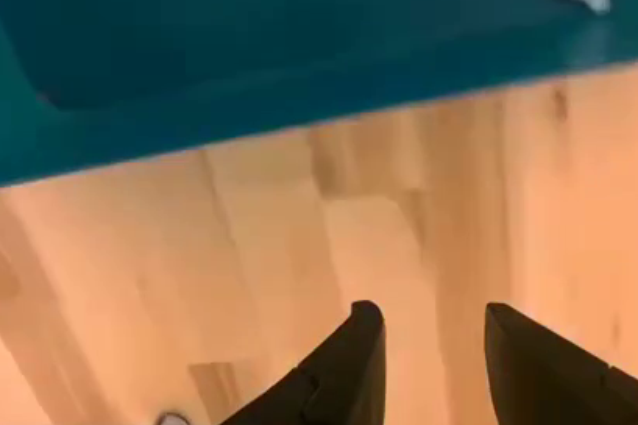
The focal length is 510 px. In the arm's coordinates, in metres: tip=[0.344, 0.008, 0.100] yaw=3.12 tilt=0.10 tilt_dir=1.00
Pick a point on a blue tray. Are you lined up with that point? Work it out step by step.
Blue tray: at (81, 58)
Going straight down, the gripper lands at: (426, 160)
Offset right in the image ~ -0.135 m
Offset up in the image ~ 0.041 m
Image right, in the arm's axes = (cos(yaw), sin(yaw)) = (cos(3.12), sin(3.12)) = (-1.000, 0.022)
Image up, in the arm's axes = (-sin(yaw), cos(yaw)) = (-0.022, -1.000)
Move = offset right * image right + offset up * image up = -0.135 * (-1.000, 0.022) + 0.041 * (-0.022, -1.000) = (0.134, -0.044) m
New position = tip + move = (0.344, 0.008) + (0.134, -0.044) = (0.478, -0.036) m
Distance to move = sqrt(0.134**2 + (-0.044)**2) = 0.141 m
Lined up (within 0.02 m)? 0.141 >= 0.02, so no
